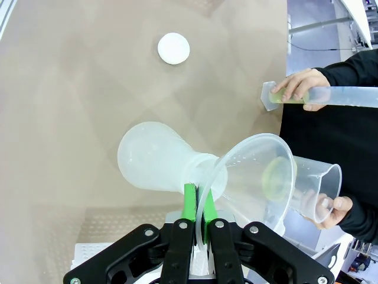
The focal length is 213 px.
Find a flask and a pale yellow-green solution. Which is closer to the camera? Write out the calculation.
Flask: pixel (154, 162), depth ≈ 33.5 cm
Pale yellow-green solution: pixel (273, 178), depth ≈ 16.4 cm
Compare the depths: 16.4 < 33.5
Answer: pale yellow-green solution
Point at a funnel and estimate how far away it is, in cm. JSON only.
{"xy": [257, 171], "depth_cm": 16.7}
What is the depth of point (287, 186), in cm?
15.9
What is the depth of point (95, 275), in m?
0.066
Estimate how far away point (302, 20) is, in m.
1.996
